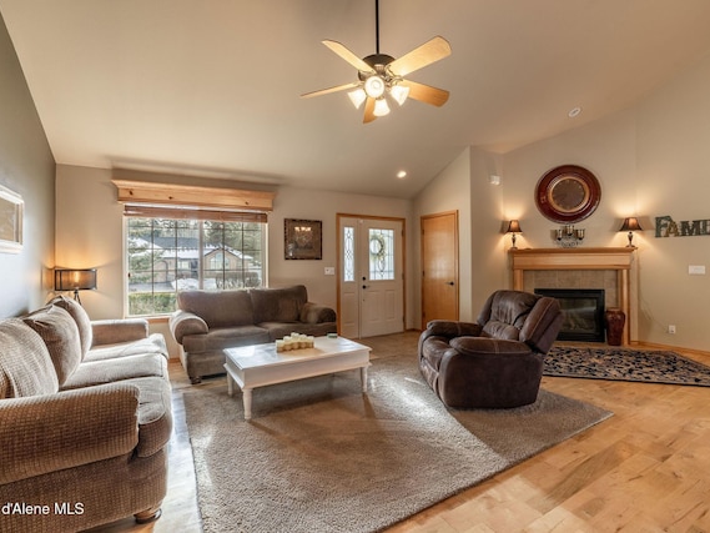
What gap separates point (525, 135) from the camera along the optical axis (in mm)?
5015

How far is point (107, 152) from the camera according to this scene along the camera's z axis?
381 cm

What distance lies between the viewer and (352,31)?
9.39 ft

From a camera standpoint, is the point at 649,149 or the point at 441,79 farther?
the point at 649,149

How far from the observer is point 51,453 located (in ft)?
4.36

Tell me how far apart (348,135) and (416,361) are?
293cm

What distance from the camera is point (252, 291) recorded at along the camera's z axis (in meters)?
4.55

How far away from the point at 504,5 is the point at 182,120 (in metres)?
3.20

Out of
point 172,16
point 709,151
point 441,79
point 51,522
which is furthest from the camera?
point 709,151

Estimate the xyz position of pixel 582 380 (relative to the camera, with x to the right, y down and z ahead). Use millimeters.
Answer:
(2325, 1162, 3445)

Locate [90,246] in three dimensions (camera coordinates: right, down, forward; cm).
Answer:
(-313, -24, 398)

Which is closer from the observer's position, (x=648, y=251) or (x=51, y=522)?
(x=51, y=522)

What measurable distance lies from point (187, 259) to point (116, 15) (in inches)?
109

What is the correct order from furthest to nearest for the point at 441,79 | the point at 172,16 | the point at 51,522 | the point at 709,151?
the point at 709,151
the point at 441,79
the point at 172,16
the point at 51,522

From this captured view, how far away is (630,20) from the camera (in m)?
3.21

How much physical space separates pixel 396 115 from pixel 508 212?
2624mm

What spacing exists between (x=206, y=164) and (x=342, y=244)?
230 centimetres

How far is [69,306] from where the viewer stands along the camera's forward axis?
9.00 ft

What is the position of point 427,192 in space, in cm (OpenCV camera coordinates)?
(126, -128, 584)

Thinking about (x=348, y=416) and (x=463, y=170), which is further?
(x=463, y=170)

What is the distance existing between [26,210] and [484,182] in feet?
17.8

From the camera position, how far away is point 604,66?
12.4 feet

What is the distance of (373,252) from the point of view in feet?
19.1
